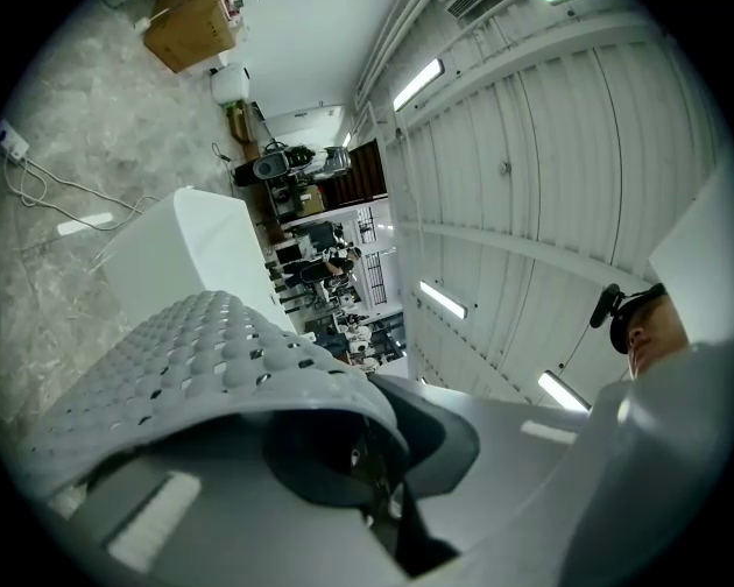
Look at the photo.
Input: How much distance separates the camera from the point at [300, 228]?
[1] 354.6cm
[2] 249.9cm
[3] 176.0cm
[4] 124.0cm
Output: [1] 354.6cm
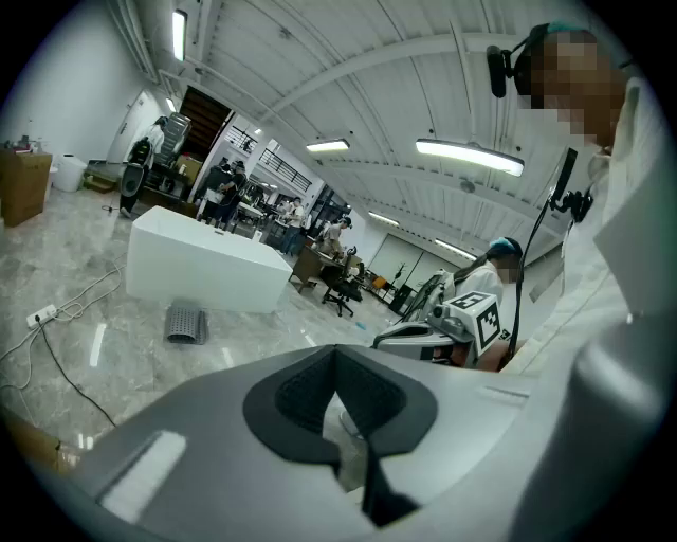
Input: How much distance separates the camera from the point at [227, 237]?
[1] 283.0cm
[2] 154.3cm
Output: [2] 154.3cm
